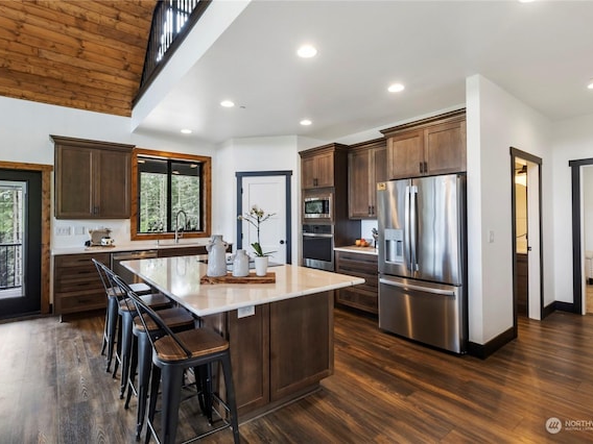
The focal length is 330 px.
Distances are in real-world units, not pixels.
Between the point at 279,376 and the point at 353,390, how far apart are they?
0.66 m

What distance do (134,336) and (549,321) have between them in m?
4.75

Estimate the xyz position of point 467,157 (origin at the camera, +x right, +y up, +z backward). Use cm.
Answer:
(166, 63, -321)

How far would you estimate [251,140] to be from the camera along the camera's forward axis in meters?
5.44

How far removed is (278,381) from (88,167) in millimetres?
4068

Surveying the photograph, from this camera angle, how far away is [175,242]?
543 centimetres

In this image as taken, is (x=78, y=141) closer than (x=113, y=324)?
No

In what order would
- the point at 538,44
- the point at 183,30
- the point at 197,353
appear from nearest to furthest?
the point at 197,353 < the point at 538,44 < the point at 183,30

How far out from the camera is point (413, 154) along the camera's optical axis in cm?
366

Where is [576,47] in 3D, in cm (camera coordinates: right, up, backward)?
(220, 137, -260)

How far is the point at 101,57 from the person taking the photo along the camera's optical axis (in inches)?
169

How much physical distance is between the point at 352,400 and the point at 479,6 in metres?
2.78

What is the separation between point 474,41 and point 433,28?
0.43 meters

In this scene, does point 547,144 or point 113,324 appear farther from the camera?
point 547,144

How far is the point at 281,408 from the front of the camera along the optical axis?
2.24 m

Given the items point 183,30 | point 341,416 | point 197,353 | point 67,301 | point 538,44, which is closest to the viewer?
point 197,353

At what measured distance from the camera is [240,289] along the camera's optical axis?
81.5 inches

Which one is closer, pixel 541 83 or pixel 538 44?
pixel 538 44

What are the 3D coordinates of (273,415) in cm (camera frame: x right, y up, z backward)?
(-16, -129, -216)

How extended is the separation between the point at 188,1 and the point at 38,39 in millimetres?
2081

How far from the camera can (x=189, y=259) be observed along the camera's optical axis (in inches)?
140

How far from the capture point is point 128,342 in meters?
2.29

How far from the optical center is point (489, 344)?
10.3 ft
